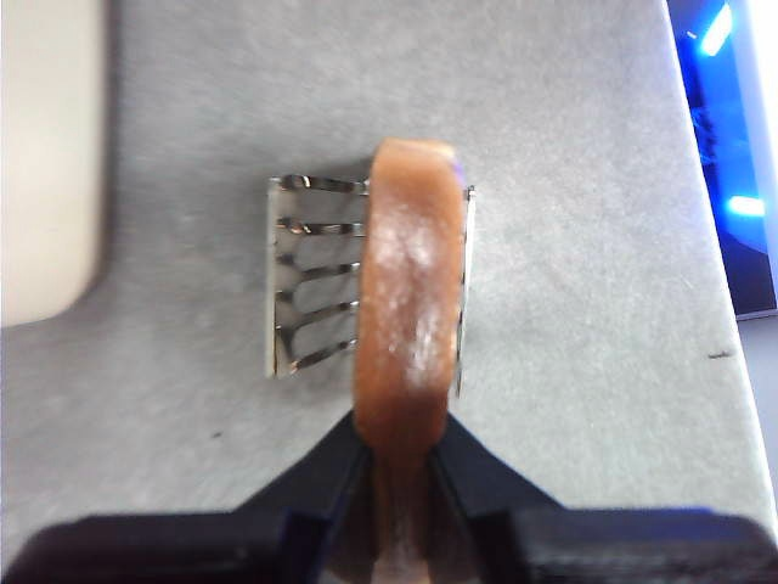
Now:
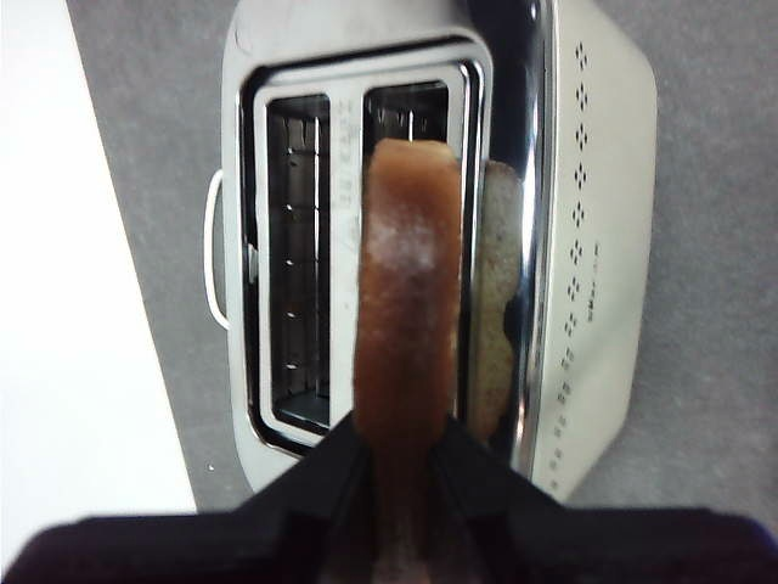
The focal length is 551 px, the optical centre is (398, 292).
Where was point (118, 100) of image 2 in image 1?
out of view
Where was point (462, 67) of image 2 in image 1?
out of view
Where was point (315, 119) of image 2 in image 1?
out of view
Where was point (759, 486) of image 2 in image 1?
[236, 329]
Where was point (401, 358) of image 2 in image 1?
moved
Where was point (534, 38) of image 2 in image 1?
out of view
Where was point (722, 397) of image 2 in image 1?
[200, 235]
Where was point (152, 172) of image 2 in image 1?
out of view
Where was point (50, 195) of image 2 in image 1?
out of view
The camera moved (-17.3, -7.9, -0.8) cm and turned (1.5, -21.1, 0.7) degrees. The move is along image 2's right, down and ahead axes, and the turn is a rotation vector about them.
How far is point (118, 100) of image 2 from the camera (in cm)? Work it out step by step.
Match in image 1: out of view, so can't triangulate
Estimated depth ≈ 60.4 cm
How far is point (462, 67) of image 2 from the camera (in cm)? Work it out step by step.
Match in image 1: out of view, so can't triangulate
Estimated depth ≈ 18.0 cm
